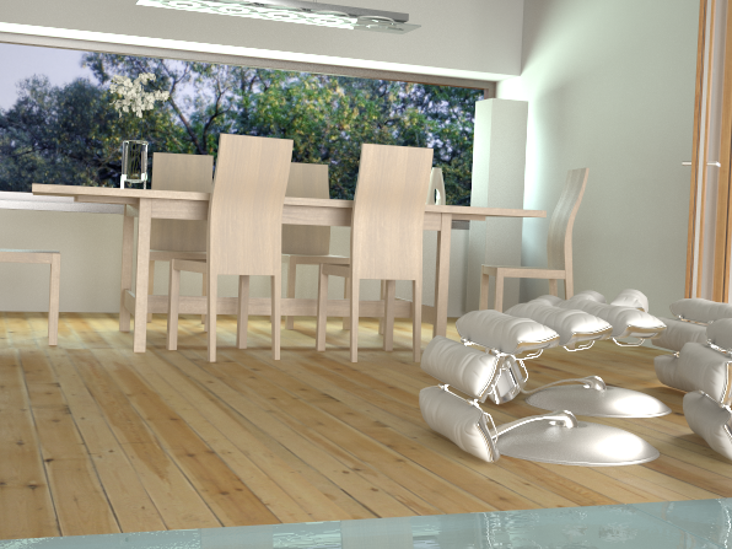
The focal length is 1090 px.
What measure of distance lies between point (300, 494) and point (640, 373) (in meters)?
2.90

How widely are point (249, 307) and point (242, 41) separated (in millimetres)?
2315

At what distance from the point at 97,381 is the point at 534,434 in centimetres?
181

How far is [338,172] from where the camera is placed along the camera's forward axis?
7978 millimetres

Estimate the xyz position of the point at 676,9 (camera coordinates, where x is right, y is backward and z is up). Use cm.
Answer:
(178, -616, 152)

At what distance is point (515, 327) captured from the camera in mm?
3027

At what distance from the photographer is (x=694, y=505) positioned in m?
2.63

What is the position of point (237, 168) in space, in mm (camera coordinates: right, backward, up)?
(-574, -4882, 473)

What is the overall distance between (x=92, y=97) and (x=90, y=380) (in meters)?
3.63

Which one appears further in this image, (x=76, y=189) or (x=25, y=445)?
(x=76, y=189)

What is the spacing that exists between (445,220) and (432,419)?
7.70ft

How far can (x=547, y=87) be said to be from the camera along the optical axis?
24.8ft

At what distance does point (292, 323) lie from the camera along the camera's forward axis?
21.3 ft

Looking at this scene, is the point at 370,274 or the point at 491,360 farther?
the point at 370,274

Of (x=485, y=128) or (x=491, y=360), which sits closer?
(x=491, y=360)

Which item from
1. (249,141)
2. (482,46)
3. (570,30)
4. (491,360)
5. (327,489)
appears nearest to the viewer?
(327,489)

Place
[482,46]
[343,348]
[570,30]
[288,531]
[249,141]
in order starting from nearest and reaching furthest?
[288,531] < [249,141] < [343,348] < [570,30] < [482,46]

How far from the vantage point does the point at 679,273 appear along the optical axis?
6077 millimetres

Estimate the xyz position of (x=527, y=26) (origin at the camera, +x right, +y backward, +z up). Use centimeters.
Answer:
(118, -787, 181)

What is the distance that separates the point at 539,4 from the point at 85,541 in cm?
632

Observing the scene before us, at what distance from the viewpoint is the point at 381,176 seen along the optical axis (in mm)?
5061

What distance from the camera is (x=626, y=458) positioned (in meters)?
3.08

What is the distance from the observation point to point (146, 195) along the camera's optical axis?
4967 millimetres
